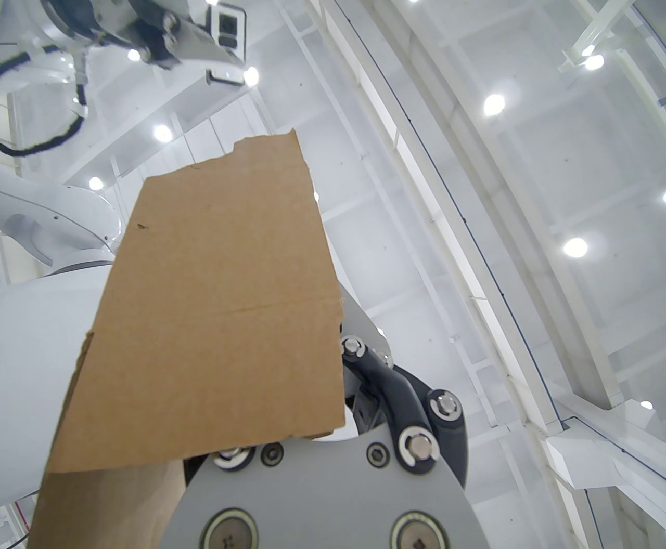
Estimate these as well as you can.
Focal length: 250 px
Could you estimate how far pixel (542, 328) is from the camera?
4.2 meters
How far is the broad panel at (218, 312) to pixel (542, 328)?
5.8 meters
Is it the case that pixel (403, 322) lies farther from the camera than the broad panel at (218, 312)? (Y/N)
Y
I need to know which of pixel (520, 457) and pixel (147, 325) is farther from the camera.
pixel (520, 457)
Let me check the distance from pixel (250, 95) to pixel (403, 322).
6.6 meters
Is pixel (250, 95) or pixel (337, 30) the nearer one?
pixel (337, 30)
